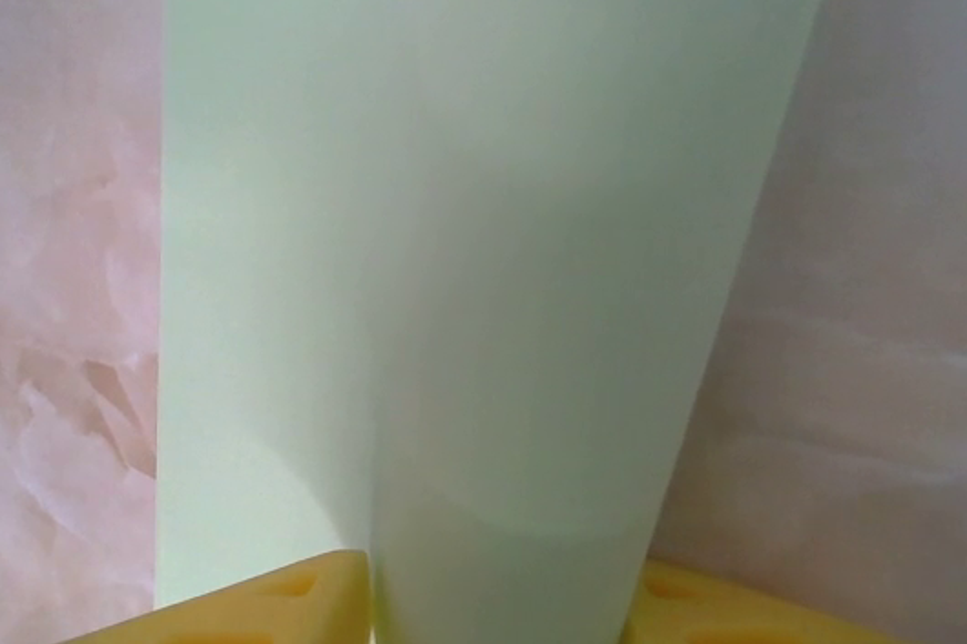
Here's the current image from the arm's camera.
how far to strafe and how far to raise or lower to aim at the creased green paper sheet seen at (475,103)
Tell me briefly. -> The offset is 0.001 meters left and 0.059 meters up.
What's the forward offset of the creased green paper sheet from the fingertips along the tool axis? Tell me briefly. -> 0.011 meters or so.
